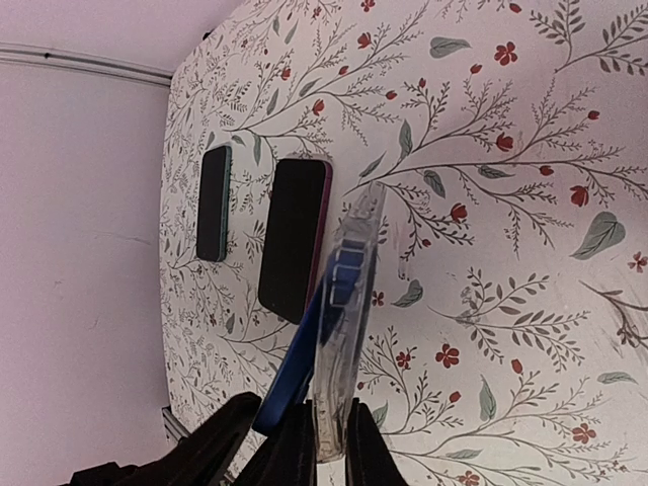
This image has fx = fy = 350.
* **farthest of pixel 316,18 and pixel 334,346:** Pixel 316,18.
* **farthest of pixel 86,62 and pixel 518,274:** Pixel 86,62.
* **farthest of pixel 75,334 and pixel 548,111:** Pixel 75,334.
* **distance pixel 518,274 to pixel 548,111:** 3.8 in.
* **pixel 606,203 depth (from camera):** 5.5 in.
